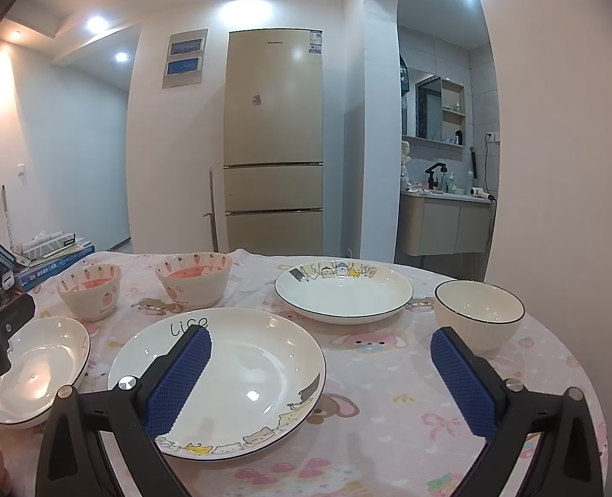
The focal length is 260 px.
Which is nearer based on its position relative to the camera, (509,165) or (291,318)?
(291,318)

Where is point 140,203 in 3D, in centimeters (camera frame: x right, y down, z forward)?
(-127.3, -34.4, 171.0)

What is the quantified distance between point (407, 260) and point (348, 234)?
619 mm

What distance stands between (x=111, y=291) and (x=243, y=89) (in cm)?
124.2

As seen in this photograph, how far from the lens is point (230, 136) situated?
1.232m

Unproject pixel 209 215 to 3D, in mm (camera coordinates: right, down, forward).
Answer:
(-604, -210, 1557)

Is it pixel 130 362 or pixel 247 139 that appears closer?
pixel 130 362

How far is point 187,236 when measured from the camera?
182.0cm

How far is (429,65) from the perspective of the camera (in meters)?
1.647

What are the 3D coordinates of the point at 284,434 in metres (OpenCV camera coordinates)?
(-0.015, 0.119, 0.137)

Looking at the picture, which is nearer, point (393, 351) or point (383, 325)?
point (393, 351)

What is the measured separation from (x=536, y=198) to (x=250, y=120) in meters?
1.267

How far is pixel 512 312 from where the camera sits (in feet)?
0.788

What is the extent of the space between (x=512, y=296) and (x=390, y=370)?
0.189 metres

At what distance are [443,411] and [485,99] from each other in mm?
2471

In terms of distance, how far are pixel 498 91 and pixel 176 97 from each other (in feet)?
6.401

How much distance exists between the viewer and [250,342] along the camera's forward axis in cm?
27.1

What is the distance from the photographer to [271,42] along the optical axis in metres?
1.093

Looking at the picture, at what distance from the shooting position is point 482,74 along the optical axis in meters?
1.523

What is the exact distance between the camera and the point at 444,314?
0.244m

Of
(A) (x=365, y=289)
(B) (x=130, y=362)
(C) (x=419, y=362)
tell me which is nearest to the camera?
(B) (x=130, y=362)

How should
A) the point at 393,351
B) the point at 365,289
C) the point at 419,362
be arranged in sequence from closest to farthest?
the point at 419,362
the point at 393,351
the point at 365,289

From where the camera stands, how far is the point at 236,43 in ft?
3.505
